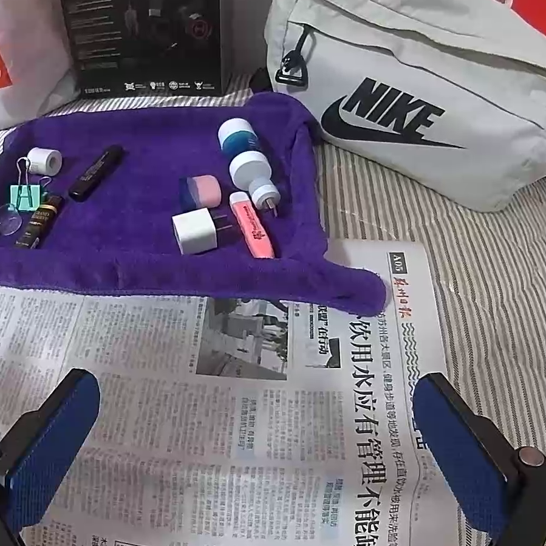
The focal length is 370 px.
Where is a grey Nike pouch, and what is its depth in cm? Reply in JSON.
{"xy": [432, 85], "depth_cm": 28.5}
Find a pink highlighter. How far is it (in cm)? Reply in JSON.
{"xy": [252, 232], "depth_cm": 29.1}
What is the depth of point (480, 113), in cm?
27.2
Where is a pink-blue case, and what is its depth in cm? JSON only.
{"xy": [200, 191], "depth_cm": 31.0}
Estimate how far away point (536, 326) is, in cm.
25.9
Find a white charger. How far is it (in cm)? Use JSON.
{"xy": [194, 231], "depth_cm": 27.5}
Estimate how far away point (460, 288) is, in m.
0.283
